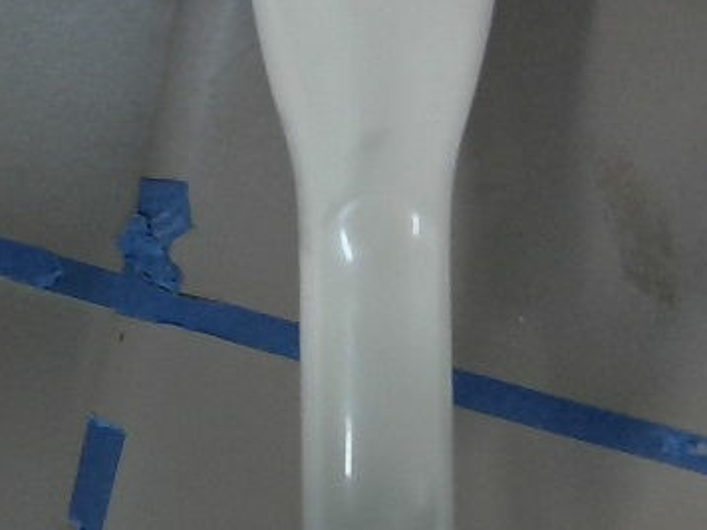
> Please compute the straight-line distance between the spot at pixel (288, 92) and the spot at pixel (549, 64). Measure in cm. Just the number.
7.7
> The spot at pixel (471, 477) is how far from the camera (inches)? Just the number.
9.2
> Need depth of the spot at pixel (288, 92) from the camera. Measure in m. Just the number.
0.142
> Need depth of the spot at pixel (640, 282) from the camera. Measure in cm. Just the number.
21.6
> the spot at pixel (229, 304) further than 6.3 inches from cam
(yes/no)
yes
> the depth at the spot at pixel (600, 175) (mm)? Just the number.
206
